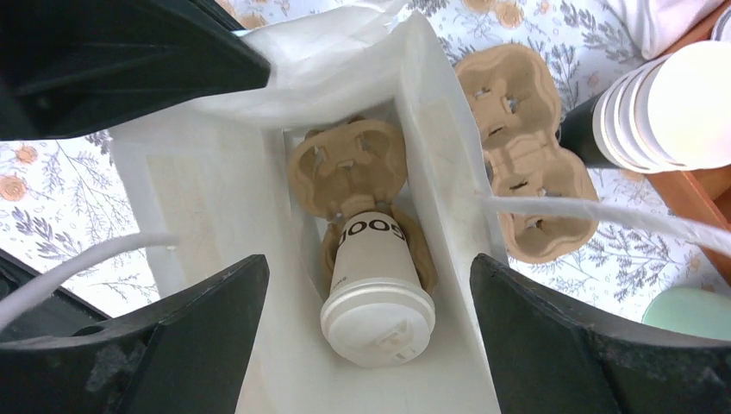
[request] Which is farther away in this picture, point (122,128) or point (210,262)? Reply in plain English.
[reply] Probably point (210,262).
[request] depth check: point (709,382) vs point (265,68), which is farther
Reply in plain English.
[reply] Point (265,68) sits farther back.
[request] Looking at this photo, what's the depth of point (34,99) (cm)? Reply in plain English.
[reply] I'd say 10.7 cm.
